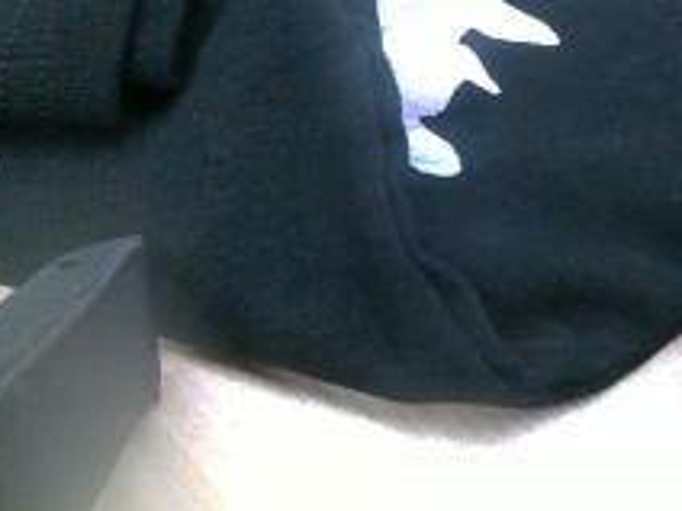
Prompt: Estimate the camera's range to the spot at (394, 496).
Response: Maybe 9.3cm.

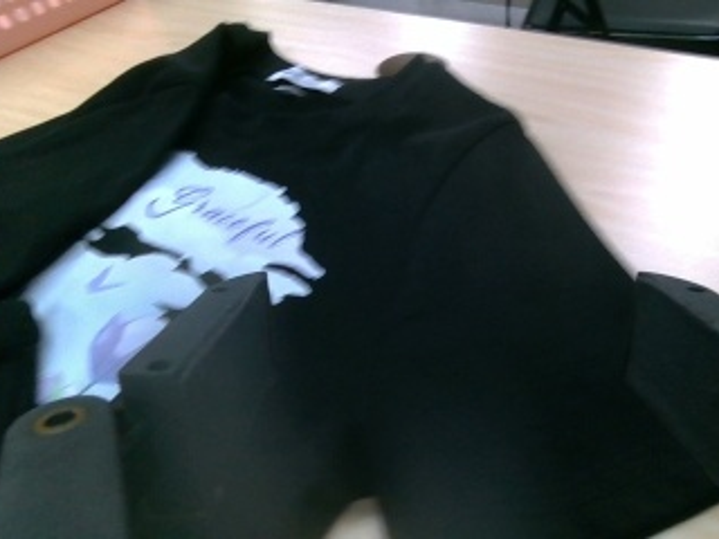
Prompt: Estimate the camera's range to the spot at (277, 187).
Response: Maybe 25.9cm.

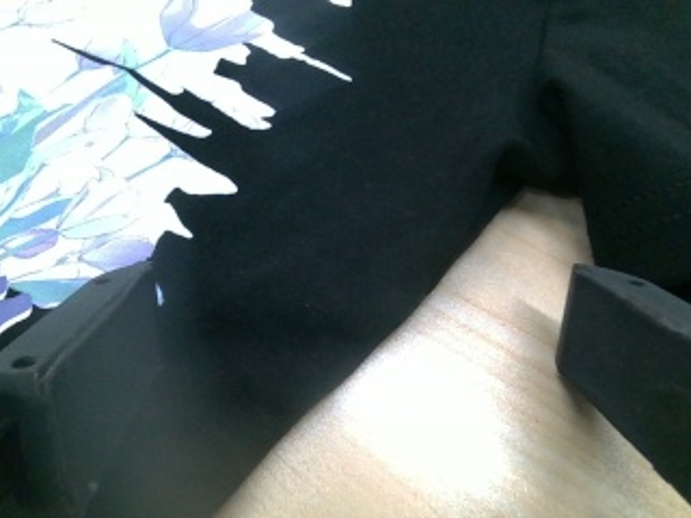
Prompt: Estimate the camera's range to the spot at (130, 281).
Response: Maybe 7.7cm.

